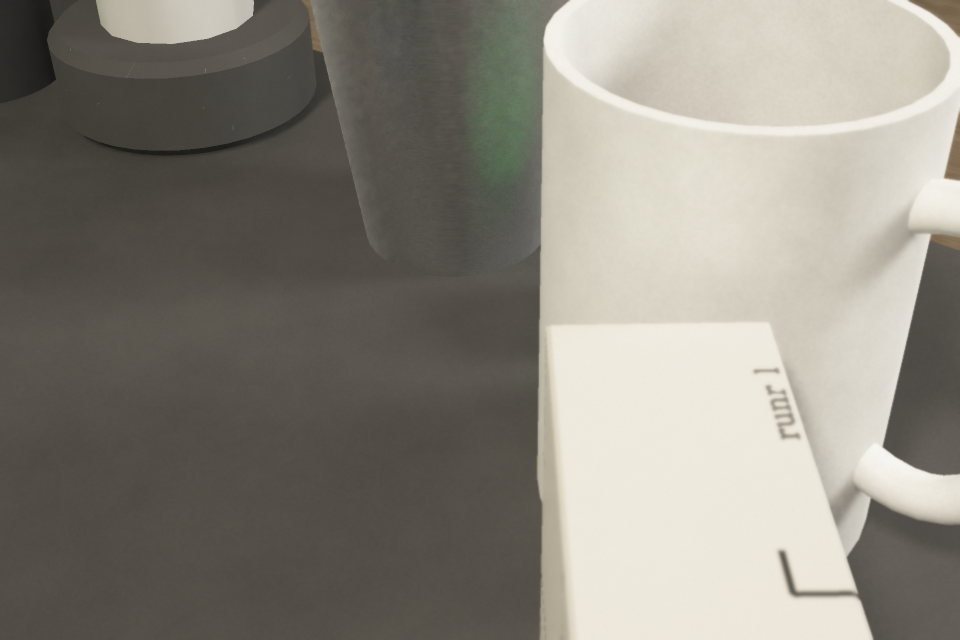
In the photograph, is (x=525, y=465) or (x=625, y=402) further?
(x=525, y=465)

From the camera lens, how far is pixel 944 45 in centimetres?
23.3

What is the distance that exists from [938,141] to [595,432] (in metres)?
0.09

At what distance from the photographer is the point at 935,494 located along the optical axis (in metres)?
0.25

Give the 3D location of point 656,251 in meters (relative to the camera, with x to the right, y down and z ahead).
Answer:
(0.032, -0.012, 0.223)

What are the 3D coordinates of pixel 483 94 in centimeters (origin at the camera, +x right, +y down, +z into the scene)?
(0.1, -6.0, 33.1)

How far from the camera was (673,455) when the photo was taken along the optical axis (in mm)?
184

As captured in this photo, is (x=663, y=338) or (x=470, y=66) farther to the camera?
(x=470, y=66)

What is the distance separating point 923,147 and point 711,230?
0.04 m

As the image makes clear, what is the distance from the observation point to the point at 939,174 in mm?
227

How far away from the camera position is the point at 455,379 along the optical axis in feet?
1.09

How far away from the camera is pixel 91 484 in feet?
0.99

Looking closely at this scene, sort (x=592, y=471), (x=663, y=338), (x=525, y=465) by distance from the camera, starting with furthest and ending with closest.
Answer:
(x=525, y=465)
(x=663, y=338)
(x=592, y=471)

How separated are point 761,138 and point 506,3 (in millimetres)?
128

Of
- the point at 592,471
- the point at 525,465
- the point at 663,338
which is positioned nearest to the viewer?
the point at 592,471

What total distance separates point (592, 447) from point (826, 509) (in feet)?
0.11

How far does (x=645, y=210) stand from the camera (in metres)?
0.22

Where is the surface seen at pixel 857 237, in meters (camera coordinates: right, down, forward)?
(0.066, -0.014, 0.218)

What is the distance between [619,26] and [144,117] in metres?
0.22

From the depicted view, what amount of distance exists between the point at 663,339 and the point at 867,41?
0.306ft

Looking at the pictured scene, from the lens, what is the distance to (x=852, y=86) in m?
0.27

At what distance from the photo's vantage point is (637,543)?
0.556ft
